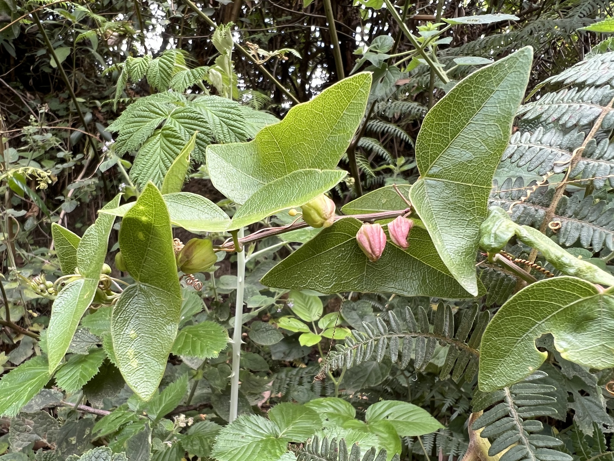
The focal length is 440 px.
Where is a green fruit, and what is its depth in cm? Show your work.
Pixel: (196, 256)
Endpoints: (177, 266), (212, 247)
Apparent span = √((212 − 177)² + (266 − 247)²) = 40 px
Physical span ≈ 2.2 cm
Depth = focal length × physical span ÷ apparent span = 440 × 2.2 ÷ 40 = 24.2 cm
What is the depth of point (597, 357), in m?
0.182
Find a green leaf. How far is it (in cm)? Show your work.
Pixel: (466, 159)
Endpoints: (441, 257), (494, 63)
Apparent span = √((494 − 441)² + (257 − 63)²) = 201 px
Physical span ≈ 9.2 cm
Depth = focal length × physical span ÷ apparent span = 440 × 9.2 ÷ 201 = 20.1 cm
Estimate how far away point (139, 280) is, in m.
0.224
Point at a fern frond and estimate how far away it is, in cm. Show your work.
Pixel: (416, 341)
Endpoints: (330, 351), (481, 337)
Apparent span = √((481 − 330)² + (351 − 337)²) = 152 px
Physical span ≈ 10.8 cm
Depth = focal length × physical span ÷ apparent span = 440 × 10.8 ÷ 152 = 31.3 cm
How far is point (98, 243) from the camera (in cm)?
22.2
